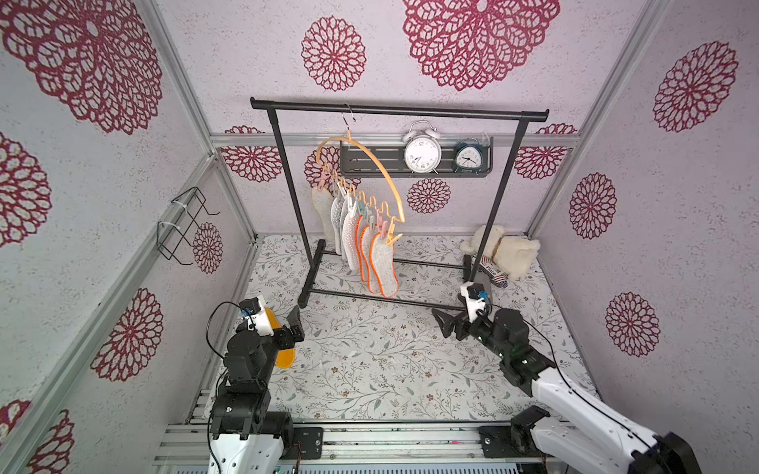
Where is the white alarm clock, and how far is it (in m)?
(421, 154), 0.887 m
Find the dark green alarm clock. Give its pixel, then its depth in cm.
(469, 157), 91.7 cm
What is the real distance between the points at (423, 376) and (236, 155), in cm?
93.9
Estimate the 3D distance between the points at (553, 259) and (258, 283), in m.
1.116
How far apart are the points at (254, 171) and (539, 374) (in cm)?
104.1
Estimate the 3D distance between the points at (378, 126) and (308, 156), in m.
0.260
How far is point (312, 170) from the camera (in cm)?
105.0
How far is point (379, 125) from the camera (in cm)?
93.0
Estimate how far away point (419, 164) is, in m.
0.906
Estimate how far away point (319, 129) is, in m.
0.938
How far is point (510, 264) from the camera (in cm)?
105.1
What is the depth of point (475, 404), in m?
0.821
